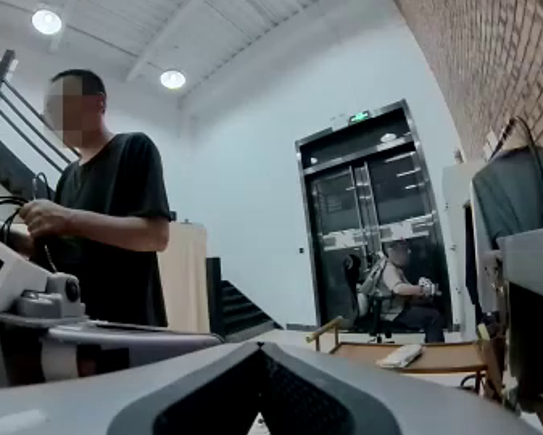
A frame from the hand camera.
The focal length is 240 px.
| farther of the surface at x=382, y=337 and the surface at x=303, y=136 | surface at x=303, y=136 |
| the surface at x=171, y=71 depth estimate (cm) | 425 |
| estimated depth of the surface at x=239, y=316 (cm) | 385 |
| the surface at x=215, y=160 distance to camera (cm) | 522 |
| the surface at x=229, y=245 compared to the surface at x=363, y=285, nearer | surface at x=363, y=285 |
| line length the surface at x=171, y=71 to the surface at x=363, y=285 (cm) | 503 |
